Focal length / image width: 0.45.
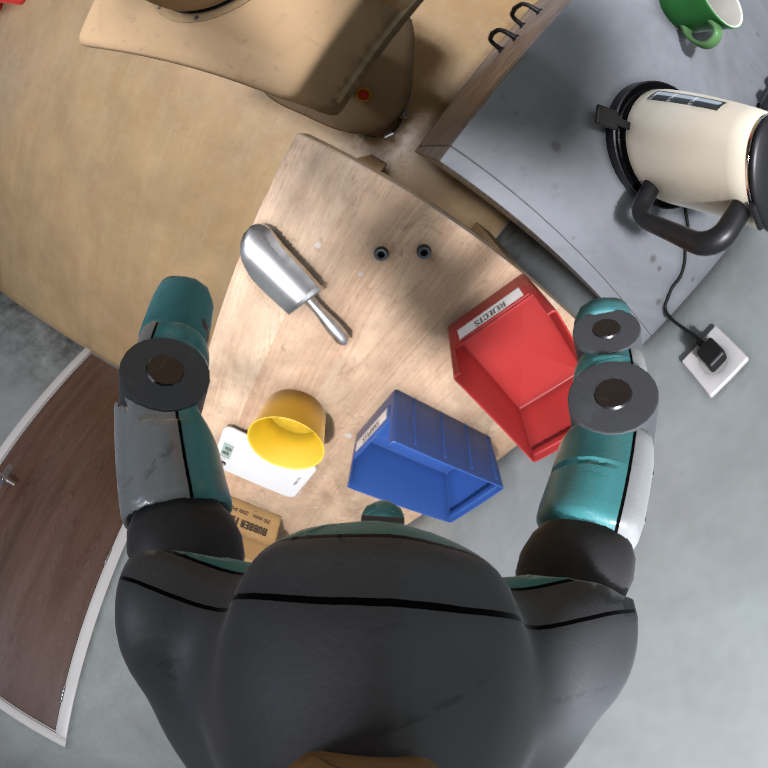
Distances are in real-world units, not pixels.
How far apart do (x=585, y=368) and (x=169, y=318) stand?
0.366 ft

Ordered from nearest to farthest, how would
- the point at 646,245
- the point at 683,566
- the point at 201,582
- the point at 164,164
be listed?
1. the point at 201,582
2. the point at 683,566
3. the point at 646,245
4. the point at 164,164

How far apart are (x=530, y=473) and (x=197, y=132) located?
1.579 metres

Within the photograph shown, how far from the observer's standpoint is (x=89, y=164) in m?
0.965

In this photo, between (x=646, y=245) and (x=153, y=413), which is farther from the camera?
(x=646, y=245)

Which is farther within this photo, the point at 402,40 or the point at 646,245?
the point at 402,40

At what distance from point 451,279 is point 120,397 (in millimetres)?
454

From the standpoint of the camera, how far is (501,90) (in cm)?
27.9

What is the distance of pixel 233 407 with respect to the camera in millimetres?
645

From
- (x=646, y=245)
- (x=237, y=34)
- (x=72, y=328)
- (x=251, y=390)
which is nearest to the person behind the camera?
(x=237, y=34)

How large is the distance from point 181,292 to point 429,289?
42.0 cm

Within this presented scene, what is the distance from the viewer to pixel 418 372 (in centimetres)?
56.9

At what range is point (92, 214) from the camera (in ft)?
3.704

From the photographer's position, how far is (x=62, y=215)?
1.101 m

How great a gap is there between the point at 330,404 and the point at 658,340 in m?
0.597

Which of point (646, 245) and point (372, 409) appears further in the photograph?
point (372, 409)

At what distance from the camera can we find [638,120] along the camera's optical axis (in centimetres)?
23.2

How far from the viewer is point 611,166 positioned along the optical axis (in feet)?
1.034

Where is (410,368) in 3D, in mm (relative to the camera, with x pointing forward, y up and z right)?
(565, 25, 43)

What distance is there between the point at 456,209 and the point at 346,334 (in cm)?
95.4

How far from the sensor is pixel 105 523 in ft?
3.896

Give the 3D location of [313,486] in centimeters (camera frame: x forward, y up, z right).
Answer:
(80.1, -24.8, -17.1)

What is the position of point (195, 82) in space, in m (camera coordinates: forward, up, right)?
(0.823, 1.158, -0.724)
